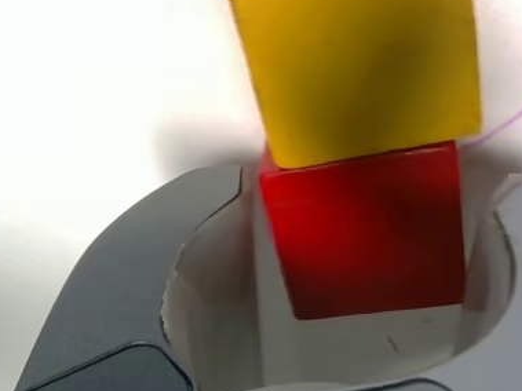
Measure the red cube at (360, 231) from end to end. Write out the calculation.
True size ≈ 4.0 cm
Edge pixels: (274, 237), (462, 225)
Apparent size = sqrt((462 - 274)^2 + (237 - 225)^2) = 188 px
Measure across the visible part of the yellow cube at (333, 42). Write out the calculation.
True size ≈ 4.0 cm
Edge pixels: (248, 63), (473, 9)
Apparent size = sqrt((473 - 248)^2 + (63 - 9)^2) = 231 px
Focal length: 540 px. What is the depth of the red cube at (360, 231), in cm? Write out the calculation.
Distance = focal length * true size / apparent size = 540 * 4.0 / 188 = 11.5 cm
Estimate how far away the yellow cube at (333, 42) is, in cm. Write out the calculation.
Distance = focal length * true size / apparent size = 540 * 4.0 / 231 = 9.4 cm
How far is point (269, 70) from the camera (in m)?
0.102
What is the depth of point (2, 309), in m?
0.200
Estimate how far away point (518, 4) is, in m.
0.125
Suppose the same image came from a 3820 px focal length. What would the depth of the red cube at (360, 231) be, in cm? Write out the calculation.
Distance = focal length * true size / apparent size = 3820 * 4.0 / 188 = 81.3 cm
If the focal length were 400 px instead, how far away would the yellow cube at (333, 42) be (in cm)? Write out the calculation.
Distance = focal length * true size / apparent size = 400 * 4.0 / 231 = 6.9 cm
